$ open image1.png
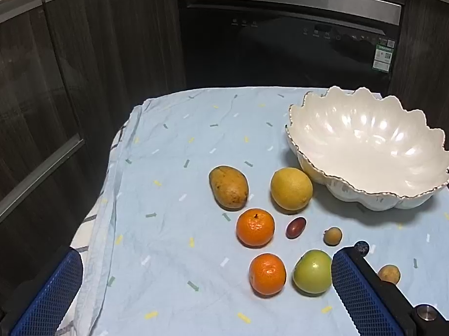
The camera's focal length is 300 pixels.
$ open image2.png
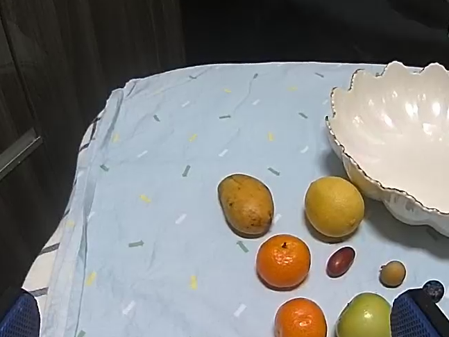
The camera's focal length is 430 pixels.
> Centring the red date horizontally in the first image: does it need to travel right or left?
left
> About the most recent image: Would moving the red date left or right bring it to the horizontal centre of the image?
left
